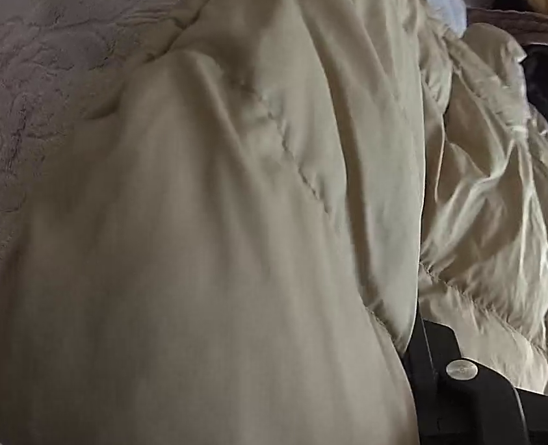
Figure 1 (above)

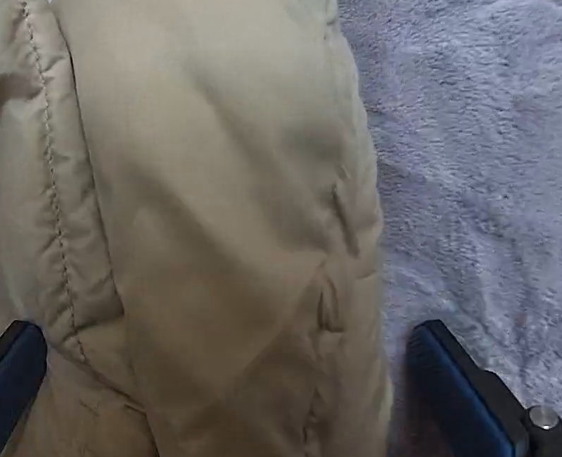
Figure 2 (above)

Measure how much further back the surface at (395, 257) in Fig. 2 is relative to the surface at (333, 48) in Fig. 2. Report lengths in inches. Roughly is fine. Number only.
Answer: 1
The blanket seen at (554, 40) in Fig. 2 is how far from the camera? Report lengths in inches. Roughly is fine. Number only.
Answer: 3
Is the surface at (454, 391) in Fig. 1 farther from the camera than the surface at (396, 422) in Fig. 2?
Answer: No.
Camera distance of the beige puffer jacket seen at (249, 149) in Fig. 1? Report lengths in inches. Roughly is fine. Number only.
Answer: 3
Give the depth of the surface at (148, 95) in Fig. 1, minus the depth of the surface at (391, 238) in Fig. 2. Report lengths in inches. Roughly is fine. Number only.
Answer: -1
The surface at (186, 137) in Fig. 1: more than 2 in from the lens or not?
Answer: Yes.
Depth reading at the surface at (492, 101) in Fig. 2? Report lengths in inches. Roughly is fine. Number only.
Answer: 3
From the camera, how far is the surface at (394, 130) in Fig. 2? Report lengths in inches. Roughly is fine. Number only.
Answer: 4
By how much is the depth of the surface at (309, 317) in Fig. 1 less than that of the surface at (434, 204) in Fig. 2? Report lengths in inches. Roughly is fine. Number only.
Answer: 1
